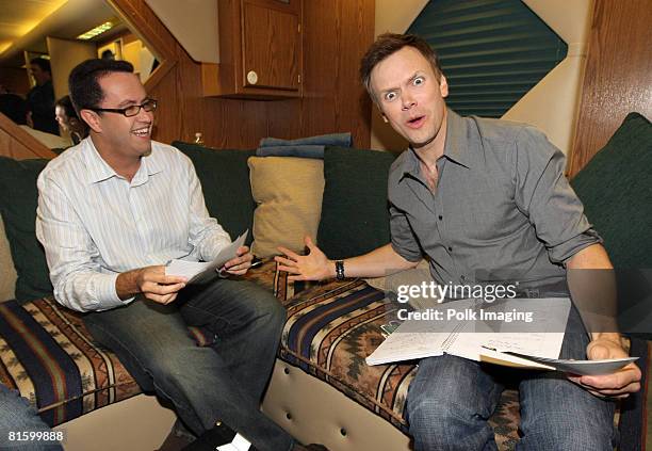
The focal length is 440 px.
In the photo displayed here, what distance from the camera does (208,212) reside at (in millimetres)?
1873

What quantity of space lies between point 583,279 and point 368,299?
2.38 feet

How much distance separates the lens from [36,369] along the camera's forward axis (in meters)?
1.20

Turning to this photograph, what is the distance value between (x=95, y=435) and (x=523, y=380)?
1193mm

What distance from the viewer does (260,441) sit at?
1.28m

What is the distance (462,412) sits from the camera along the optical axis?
0.97 meters

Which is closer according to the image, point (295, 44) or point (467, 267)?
point (467, 267)

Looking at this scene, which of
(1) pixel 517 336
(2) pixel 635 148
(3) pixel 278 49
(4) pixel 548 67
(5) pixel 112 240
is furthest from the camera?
(3) pixel 278 49

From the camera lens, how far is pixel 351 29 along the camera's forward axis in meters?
2.51

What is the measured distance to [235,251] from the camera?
50.3 inches

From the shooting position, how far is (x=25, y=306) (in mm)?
1571

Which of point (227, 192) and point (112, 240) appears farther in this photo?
point (227, 192)

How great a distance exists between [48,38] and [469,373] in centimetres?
220

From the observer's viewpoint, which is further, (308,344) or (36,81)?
(36,81)

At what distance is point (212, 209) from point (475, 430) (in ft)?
4.69

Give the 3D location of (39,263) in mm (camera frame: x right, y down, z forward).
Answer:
(-1040, 139, 1602)

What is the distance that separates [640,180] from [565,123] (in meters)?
0.74

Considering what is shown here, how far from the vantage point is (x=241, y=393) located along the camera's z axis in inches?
50.8

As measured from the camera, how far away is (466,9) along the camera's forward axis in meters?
2.07

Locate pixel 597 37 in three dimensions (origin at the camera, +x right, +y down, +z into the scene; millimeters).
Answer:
(883, -611, 1435)

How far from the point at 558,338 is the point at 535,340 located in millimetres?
59

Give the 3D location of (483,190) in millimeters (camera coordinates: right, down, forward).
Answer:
(429, -96, 1203)

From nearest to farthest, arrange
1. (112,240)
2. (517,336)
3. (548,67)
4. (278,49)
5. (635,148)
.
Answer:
(517,336)
(635,148)
(112,240)
(548,67)
(278,49)
